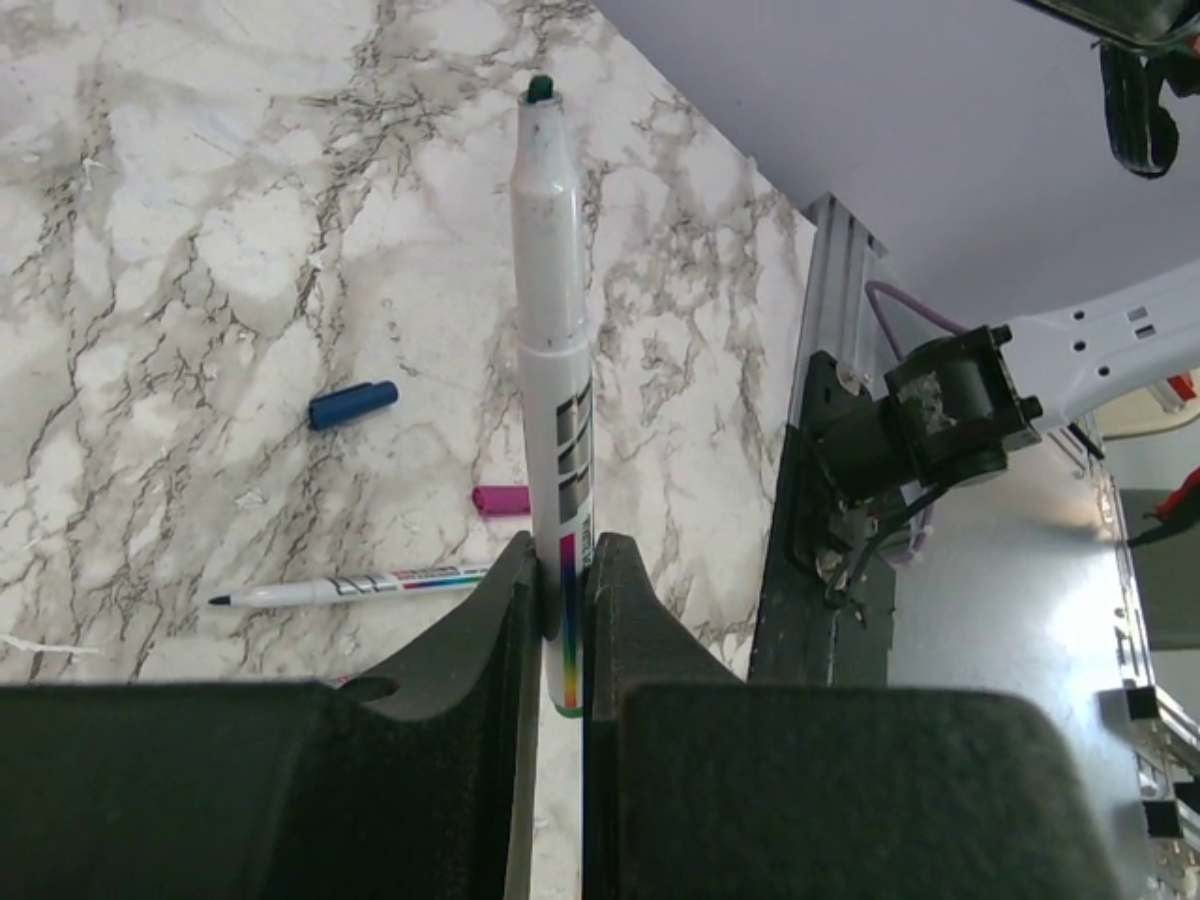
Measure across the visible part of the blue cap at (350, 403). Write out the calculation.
Real size ≈ 4.1 cm
Opposite edges: (309, 417), (397, 388)
Size in the image = √((397 − 309)² + (417 − 388)²) = 93 px
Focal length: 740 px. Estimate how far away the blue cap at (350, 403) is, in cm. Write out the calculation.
Distance = focal length × real size ÷ size in the image = 740 × 4.1 ÷ 93 = 32.6 cm
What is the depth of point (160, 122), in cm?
31.7
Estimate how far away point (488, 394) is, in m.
0.376
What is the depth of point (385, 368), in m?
0.344
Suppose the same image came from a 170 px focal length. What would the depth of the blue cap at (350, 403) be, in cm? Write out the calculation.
Distance = focal length × real size ÷ size in the image = 170 × 4.1 ÷ 93 = 7.5 cm
